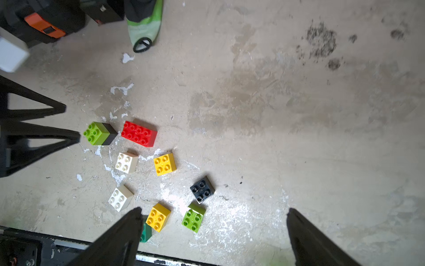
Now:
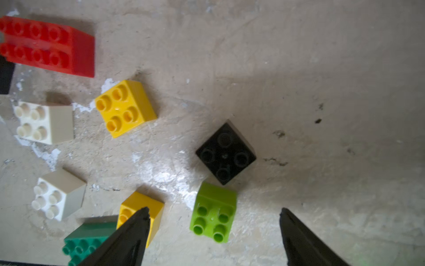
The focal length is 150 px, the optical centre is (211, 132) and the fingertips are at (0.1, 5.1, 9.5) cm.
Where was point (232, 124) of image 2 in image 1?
[207, 178]
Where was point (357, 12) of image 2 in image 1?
[254, 146]
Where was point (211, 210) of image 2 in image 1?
[192, 214]
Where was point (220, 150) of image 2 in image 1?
[199, 188]
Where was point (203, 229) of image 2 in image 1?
[188, 223]
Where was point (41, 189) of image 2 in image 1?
[116, 193]
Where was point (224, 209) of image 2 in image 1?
[198, 215]
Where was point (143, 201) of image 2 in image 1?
[161, 208]
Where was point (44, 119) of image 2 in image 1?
[128, 162]
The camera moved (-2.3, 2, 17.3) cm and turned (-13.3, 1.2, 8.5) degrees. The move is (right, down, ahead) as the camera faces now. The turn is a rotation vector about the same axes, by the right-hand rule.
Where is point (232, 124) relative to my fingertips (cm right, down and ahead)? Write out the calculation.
Same point in image 1: (207, 178)
Lens distortion: small
Corrected for the turn = (207, 178) rotated by (13.3, -1.2, -8.5) degrees = (208, 142)
Disparity in x = 208 - 232 = -24 px
Pixels from centre = 208 - 211 = -3 px
Depth = (focal length · move right - pixels from centre · move ahead) / disparity = (150 · (-2.3) - (-3) · 17.3) / (-24) = (-345 - (-51.9)) / (-24) = -293.1 / (-24) = 12.2 cm
Right of the camera = (x - centre x) · depth / focal length = (232 - 211) · 12.2 / 150 = 1.7 cm
Down from the camera = (y - centre y) · depth / focal length = (124 - 132) · 12.2 / 150 = -0.7 cm
Offset = (right, down, depth) - fingertips = (1.7, -0.7, 12.2) - (0.1, 5.1, 9.5) = (1.6, -5.8, 2.7) cm
If I closed now, would that point be between the fingertips? no
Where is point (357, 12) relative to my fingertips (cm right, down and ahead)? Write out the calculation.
Same point in image 1: (254, 146)
Lens distortion: small
Corrected for the turn = (254, 146) rotated by (13.3, -1.2, -8.5) degrees = (250, 105)
Disparity in x = 250 - 357 = -107 px
Pixels from centre = 250 - 211 = 39 px
Depth = (focal length · move right - pixels from centre · move ahead) / disparity = (150 · (-2.3) - 39 · 17.3) / (-107) = (-345 - 674.7) / (-107) = -1019.7 / (-107) = 9.5 cm
Right of the camera ≈ 9.4 cm
Down from the camera ≈ -7.1 cm
Offset = (right, down, depth) - fingertips = (9.4, -7.1, 9.5) - (0.1, 5.1, 9.5) = (9.3, -12.2, 0.0) cm
If I closed now, would that point be between the fingertips? no
